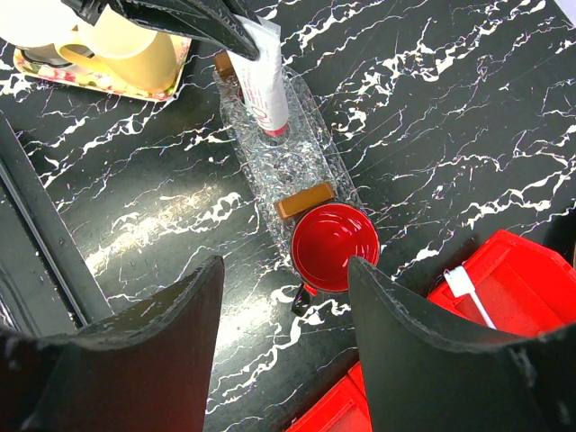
Q: what's the side-to-side gap from the fingers to the white toothpaste tube
(in centimetres) Write numbers in words.
A: left two centimetres
Q: remaining fingertip advance to the white toothpaste tube? (in centimetres) Write numbers in words.
A: fourteen centimetres
